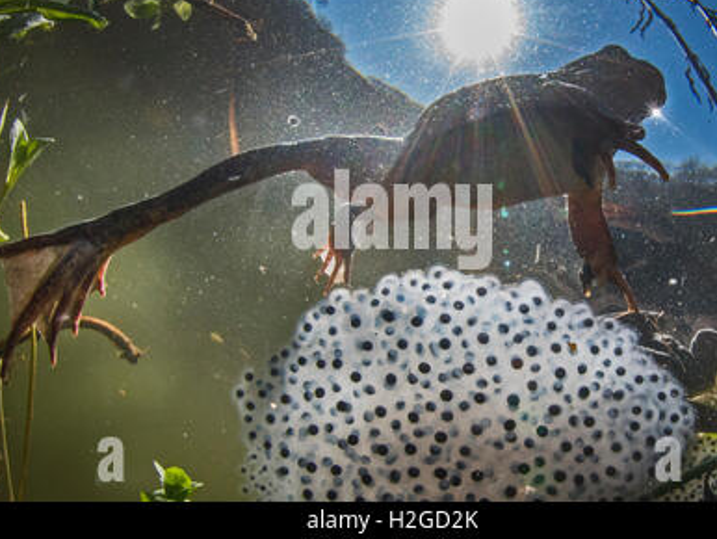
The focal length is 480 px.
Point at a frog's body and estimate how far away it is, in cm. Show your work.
Location: (439, 147)
Endpoints: (10, 270), (662, 103)
Apparent size = sqrt((662 - 10)^2 + (270 - 103)^2) = 673 px
True size: about 15.0 cm
Depth = focal length * true size / apparent size = 480 * 15.0 / 673 = 10.7 cm
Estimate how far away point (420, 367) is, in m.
0.07
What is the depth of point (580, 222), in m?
0.12
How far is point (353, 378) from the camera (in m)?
0.07
